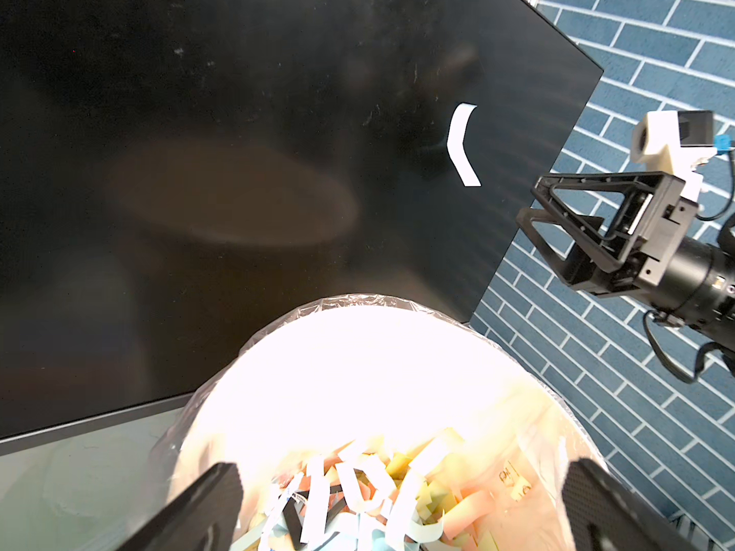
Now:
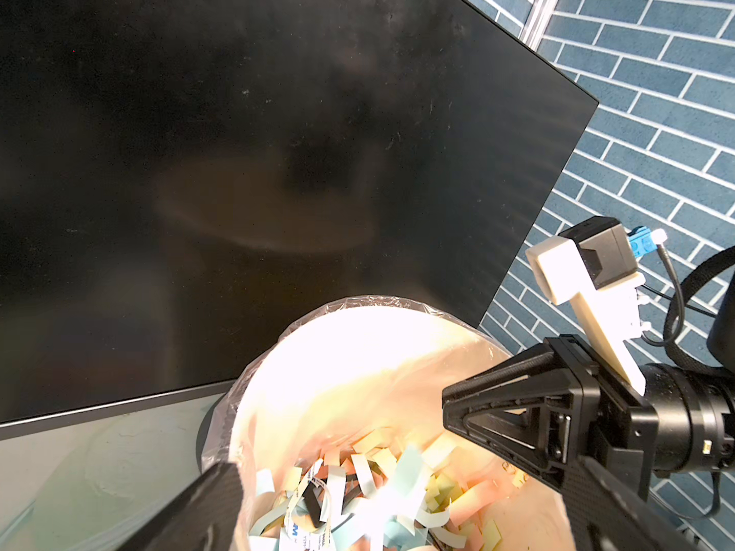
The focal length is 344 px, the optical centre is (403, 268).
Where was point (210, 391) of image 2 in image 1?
[179, 403]
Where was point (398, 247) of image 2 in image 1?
[382, 237]
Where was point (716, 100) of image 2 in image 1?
[725, 69]
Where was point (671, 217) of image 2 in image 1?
hidden
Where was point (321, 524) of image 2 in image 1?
[302, 546]
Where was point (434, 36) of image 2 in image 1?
out of view
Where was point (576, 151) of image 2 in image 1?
[576, 128]
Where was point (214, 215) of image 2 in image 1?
[155, 207]
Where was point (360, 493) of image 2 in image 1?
[345, 507]
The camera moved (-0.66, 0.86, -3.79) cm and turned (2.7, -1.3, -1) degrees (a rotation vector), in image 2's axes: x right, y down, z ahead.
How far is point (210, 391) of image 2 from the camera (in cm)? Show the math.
In image 1: (179, 403)
Lens distortion: small, but non-square pixels can throw off triangulation
Estimated depth ≈ 33.4 cm
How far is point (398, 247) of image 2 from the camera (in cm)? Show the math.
In image 1: (382, 237)
Lens distortion: small
Without the rotation = (382, 237) rotated by (-2.7, 1.3, 1) degrees = (390, 253)
Shift in x = 390 - 398 = -8 px, too small to triangulate
Estimated depth ≈ 36.5 cm
